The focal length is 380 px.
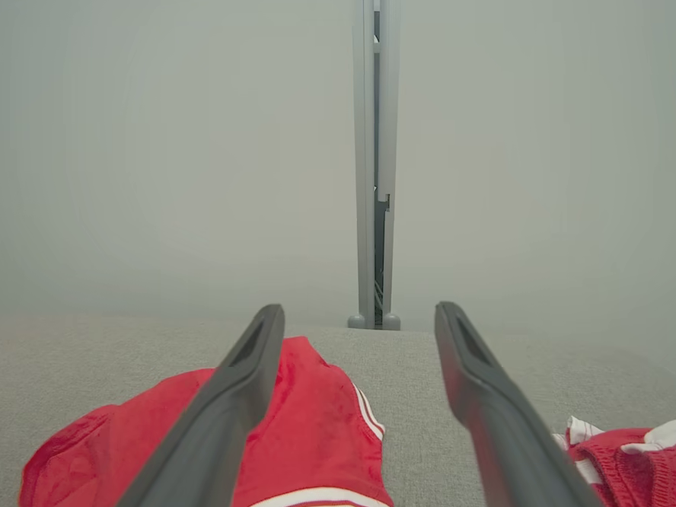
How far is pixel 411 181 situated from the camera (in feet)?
2.31

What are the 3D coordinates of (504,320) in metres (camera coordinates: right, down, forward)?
(0.343, 0.138, 0.767)

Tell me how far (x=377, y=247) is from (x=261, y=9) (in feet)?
1.54

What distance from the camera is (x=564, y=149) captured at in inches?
25.06

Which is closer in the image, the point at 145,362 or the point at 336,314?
the point at 145,362

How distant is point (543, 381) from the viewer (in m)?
0.40

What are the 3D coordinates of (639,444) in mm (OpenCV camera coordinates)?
(219, 139, 259)

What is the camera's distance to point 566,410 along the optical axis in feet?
1.15

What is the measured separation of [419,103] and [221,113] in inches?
14.21

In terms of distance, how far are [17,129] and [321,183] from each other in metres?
0.61

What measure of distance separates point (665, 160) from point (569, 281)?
0.866 ft

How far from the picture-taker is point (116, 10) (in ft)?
2.15

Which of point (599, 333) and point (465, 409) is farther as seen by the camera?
point (599, 333)

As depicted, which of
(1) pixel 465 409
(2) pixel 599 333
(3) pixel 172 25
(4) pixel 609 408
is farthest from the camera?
(2) pixel 599 333

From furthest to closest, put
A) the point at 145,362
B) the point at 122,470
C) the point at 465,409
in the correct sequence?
the point at 145,362 → the point at 122,470 → the point at 465,409

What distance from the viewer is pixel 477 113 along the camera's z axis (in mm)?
643

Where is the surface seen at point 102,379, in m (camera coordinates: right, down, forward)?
(-0.255, 0.137, 0.416)

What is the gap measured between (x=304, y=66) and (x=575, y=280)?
64.6 centimetres

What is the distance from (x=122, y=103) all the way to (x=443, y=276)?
700mm

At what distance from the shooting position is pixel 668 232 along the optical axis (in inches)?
25.55

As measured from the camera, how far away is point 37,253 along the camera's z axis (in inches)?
33.55

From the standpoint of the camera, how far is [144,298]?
859 mm

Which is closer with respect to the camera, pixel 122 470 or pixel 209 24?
pixel 122 470
